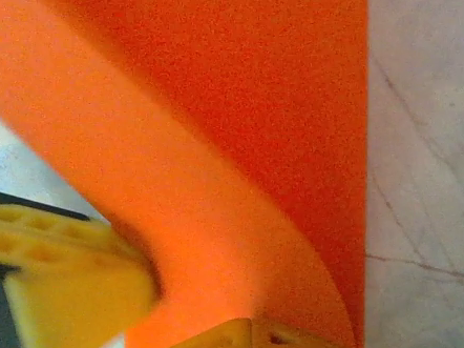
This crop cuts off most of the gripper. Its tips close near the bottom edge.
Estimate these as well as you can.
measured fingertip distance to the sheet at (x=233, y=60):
0.06 m
